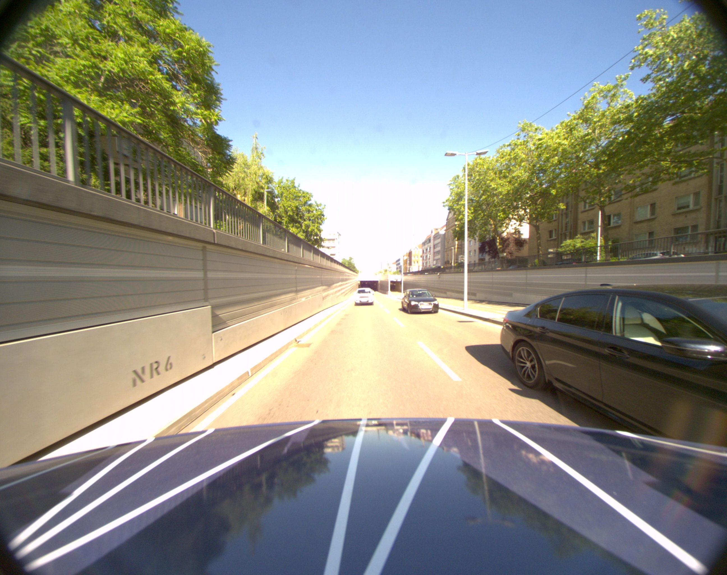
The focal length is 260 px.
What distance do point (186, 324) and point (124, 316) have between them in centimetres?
98

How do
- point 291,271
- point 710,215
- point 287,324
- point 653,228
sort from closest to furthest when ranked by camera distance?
point 287,324 → point 291,271 → point 710,215 → point 653,228

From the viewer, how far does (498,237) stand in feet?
136

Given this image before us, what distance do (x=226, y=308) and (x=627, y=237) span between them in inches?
1519

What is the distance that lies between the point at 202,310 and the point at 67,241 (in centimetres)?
215

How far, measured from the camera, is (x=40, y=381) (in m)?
2.17

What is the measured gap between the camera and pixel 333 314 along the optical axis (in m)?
16.3

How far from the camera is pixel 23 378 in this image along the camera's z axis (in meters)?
2.06

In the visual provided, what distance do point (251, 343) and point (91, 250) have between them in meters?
3.85

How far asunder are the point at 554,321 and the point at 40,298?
5.72 m

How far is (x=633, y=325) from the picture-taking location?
3.46 m

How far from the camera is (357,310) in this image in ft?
62.3

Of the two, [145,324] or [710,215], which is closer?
[145,324]

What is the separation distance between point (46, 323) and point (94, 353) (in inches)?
19.7

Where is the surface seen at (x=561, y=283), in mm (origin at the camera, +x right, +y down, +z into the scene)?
(14151, -499, 18352)

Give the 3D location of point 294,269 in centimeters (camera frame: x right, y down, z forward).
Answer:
(-279, -83, 1009)

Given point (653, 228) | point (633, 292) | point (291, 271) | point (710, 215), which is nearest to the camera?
point (291, 271)

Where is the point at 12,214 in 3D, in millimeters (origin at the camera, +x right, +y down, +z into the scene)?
(-2687, -578, 1946)

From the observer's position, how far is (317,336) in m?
9.12

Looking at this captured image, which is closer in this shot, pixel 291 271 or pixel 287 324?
pixel 287 324

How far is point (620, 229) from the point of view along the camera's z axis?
1108 inches

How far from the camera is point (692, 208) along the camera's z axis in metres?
21.9

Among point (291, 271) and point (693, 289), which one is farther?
point (693, 289)
